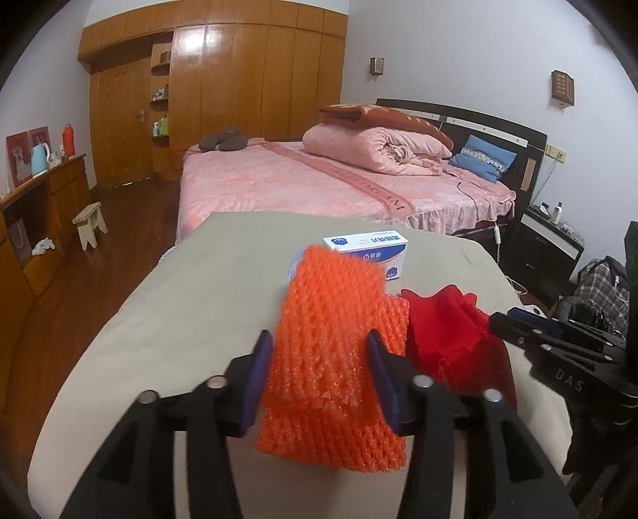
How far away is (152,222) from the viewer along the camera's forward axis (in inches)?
63.81

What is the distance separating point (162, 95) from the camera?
1.88 metres

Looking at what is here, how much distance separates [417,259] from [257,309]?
0.810 ft

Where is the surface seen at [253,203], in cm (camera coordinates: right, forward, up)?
(-18.4, 64.2, 19.0)

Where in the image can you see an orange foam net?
(330, 343)

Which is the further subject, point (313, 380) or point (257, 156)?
point (257, 156)

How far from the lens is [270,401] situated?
10.2cm

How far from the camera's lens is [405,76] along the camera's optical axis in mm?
1844

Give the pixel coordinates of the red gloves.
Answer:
(446,331)

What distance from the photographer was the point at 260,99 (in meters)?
2.41

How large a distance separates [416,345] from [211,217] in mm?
414

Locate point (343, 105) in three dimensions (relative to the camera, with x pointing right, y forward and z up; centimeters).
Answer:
(12.3, 104.1, 85.0)

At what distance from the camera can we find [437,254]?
0.38 meters

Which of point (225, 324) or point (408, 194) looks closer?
point (225, 324)

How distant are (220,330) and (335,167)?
1027mm

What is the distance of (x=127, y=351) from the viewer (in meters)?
0.18

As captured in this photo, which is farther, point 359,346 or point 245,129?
point 245,129

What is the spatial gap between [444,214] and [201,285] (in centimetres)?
93.9

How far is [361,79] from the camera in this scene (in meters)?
2.39

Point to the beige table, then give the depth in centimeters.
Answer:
[179,319], 22.7 centimeters
